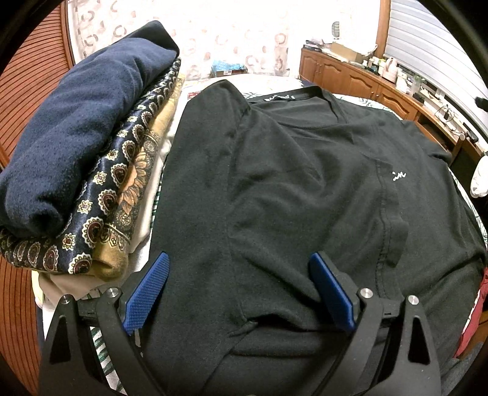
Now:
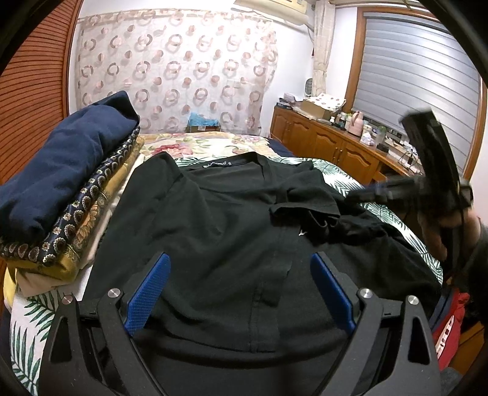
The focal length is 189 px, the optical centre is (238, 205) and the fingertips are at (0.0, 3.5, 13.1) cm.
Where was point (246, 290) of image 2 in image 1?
[372, 250]
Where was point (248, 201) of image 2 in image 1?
[333, 139]
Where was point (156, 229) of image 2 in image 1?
[239, 176]
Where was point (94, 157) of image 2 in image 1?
[132, 88]
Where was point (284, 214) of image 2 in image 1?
[375, 155]
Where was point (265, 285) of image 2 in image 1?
[390, 243]
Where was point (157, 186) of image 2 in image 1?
[226, 120]
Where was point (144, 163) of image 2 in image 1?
[197, 96]
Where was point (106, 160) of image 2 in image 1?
[148, 94]
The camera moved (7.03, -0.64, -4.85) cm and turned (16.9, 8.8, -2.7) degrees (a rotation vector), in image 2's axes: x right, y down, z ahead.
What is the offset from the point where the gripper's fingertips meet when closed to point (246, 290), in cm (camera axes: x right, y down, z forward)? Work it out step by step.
Same point in image 1: (372, 250)
Lens distortion: too large to triangulate
Estimated depth: about 15.8 cm
Right of the camera: about 0.7 cm
Down from the camera: about 7.6 cm
From the fingertips = (right, down, depth) - fingertips = (0.7, 7.6, 15.8) - (0.0, 3.5, 13.1) = (0.7, 4.1, 2.7) cm
Between the fingers? no
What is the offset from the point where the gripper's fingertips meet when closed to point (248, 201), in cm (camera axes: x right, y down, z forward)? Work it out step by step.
Same point in image 1: (333, 139)
Lens distortion: too large to triangulate
Estimated depth: about 27.6 cm
Right of the camera = (x - centre x) * depth / focal length = (248 - 238) * 27.6 / 189 = 1.5 cm
Down from the camera = (y - centre y) * depth / focal length = (201 - 205) * 27.6 / 189 = -0.6 cm
From the fingertips = (right, down, depth) - fingertips = (1.5, -0.6, 27.6) - (0.0, 3.5, 13.1) = (1.5, -4.1, 14.5) cm
Between the fingers? no
